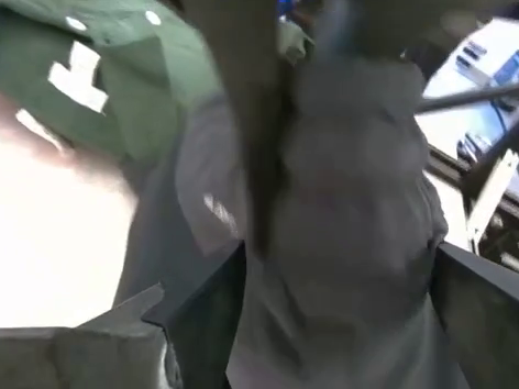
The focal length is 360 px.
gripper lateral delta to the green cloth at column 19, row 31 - Left 0.245 metres.
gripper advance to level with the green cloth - 0.223 metres.
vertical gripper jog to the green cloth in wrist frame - Up 0.083 metres.
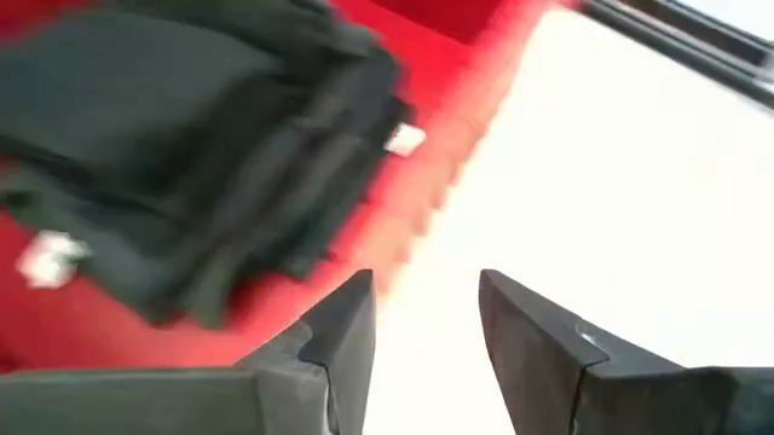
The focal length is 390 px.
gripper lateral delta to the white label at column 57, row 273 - Left 0.306 metres.
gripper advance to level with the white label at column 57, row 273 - 0.209 metres.
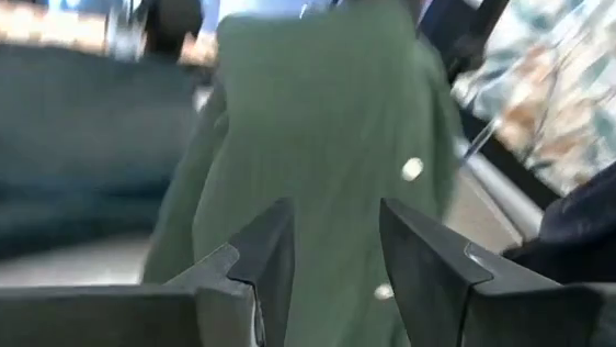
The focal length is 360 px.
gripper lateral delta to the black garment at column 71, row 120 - Left 0.264 metres.
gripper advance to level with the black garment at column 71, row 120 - 0.274 metres.
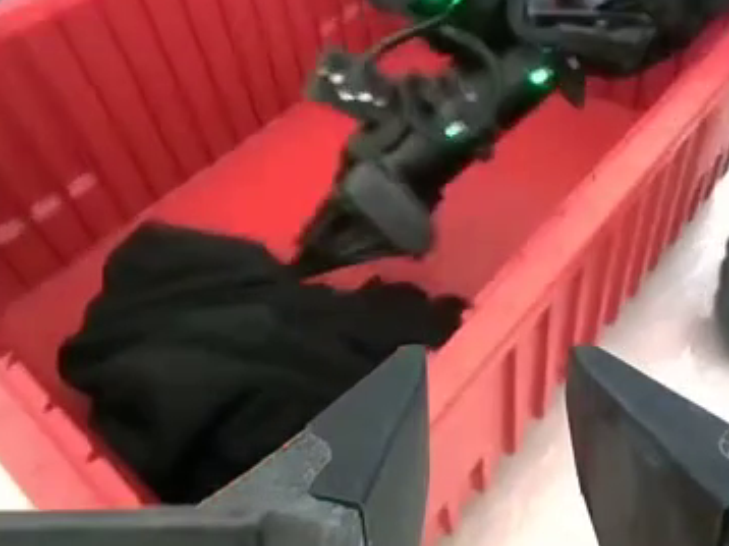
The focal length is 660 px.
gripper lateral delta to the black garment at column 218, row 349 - Left 0.143 metres.
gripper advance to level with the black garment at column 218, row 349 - 0.263 metres.
